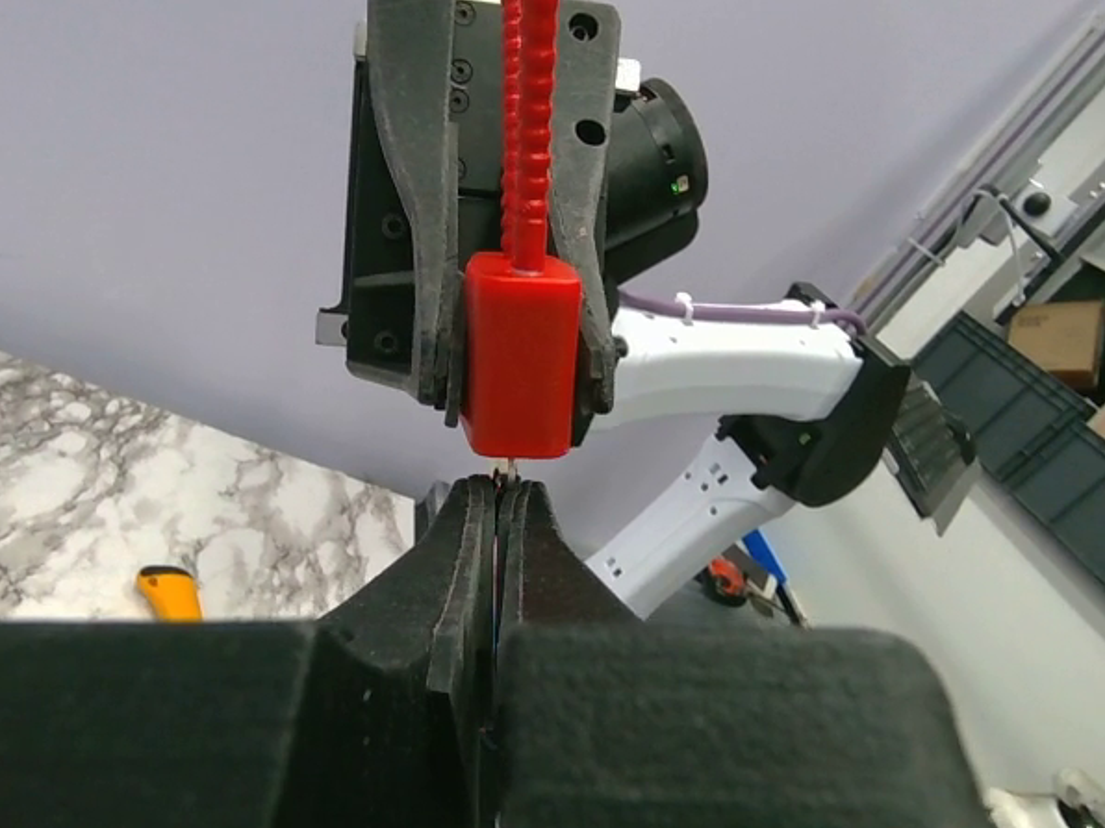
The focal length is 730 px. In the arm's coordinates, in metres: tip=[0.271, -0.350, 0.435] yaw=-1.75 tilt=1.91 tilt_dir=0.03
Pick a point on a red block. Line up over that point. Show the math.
Red block: pixel (523, 317)
Where the gripper would land: (503, 497)
Offset right in the picture: about -0.018 m (measured parallel to the ground, though from here the point appears right of the landing spot)
Offset up in the picture: about -0.017 m (measured parallel to the ground, though from here the point appears above the landing spot)
Picture right, in the arm's axes = (cos(yaw), sin(yaw)) = (cos(-1.75), sin(-1.75)) = (-0.178, -0.984)
Picture up, in the arm's axes = (-sin(yaw), cos(yaw)) = (0.984, -0.178)
Move = offset right * picture right + offset up * picture up = -0.018 * (-0.178, -0.984) + (-0.017) * (0.984, -0.178) = (-0.014, 0.021) m
Target = tip + move = (0.271, -0.350) + (-0.014, 0.021) = (0.257, -0.329) m
Length of the move = sqrt((-0.014)^2 + 0.021^2) = 0.025 m
Already lined up (within 0.02 m)? 0.025 >= 0.02, so no
